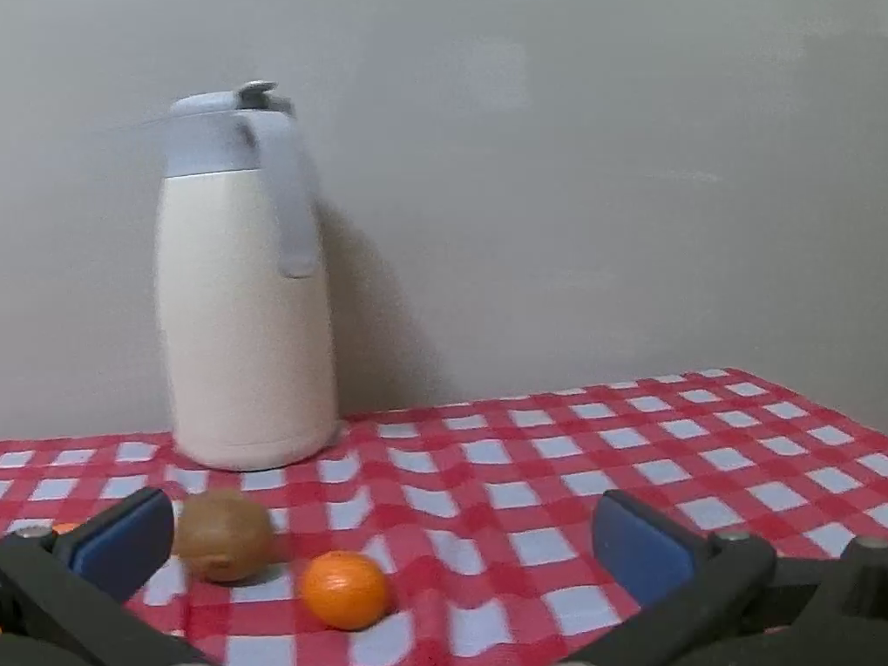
Of the white thermos jug and the orange at x=345, y=589, which has the smaller depth?
the orange
How far does the white thermos jug extend at its longest?
25.4 cm
